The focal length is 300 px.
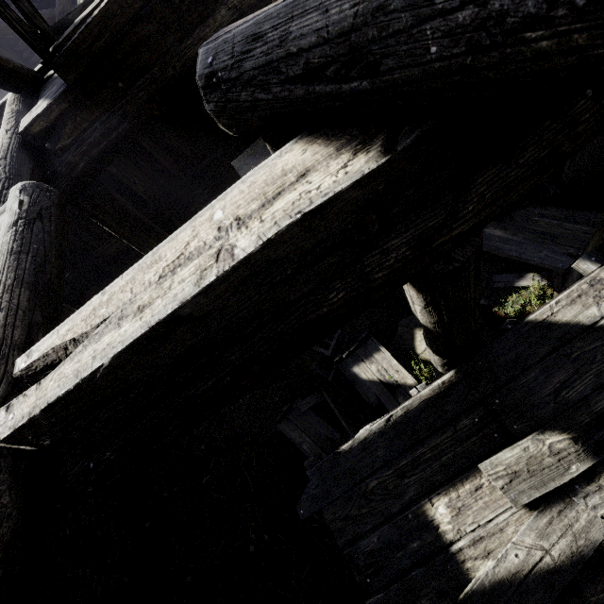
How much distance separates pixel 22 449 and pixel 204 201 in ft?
25.2

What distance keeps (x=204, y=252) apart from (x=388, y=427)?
10.0 feet

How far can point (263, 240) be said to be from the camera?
112 cm

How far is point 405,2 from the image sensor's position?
820mm

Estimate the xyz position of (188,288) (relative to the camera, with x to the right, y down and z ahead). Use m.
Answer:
(-0.44, -0.05, 1.16)

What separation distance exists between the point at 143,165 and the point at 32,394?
6.96m

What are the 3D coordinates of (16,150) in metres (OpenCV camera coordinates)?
(-3.36, -1.78, 3.56)

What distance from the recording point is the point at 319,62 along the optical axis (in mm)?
1019

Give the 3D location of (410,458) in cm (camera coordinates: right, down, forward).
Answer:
(115, 166, 321)

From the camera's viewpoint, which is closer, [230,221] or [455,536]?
[230,221]

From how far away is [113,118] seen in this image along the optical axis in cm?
380

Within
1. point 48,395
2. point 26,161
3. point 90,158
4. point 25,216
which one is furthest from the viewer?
point 90,158

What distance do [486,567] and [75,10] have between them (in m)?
7.70

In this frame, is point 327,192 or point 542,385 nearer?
point 327,192

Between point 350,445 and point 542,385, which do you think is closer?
point 542,385

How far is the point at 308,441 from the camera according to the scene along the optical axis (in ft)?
19.3

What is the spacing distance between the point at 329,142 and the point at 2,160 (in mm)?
4164

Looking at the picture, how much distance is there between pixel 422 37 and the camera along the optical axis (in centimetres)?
83

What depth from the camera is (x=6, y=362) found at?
1.58 m

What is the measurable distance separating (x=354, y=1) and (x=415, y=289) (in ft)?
4.82

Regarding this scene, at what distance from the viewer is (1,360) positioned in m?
1.58

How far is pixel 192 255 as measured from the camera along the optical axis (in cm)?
123

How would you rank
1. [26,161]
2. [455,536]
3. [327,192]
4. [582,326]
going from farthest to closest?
[26,161]
[582,326]
[455,536]
[327,192]
